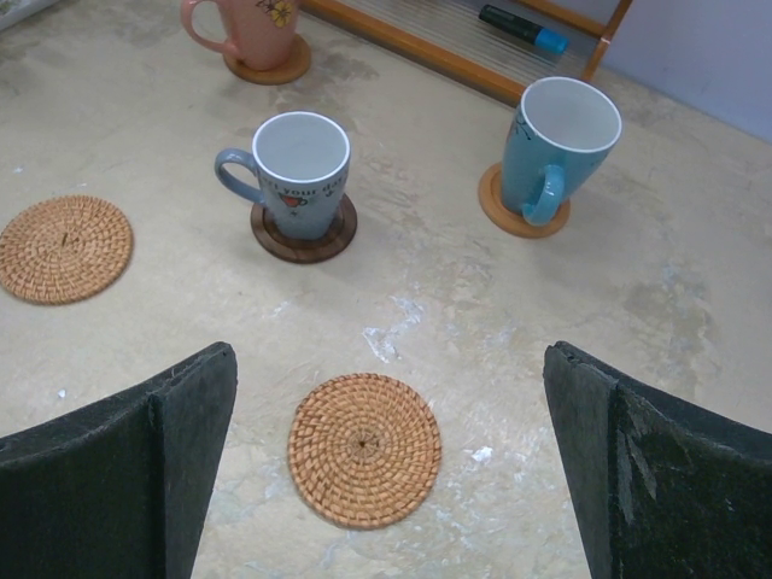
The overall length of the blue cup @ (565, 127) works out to 4.7 in.
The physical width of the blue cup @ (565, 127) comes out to 2.9 in.
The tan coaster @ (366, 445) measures 4.2 in across.
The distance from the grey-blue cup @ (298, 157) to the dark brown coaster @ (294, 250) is 3.0 in.
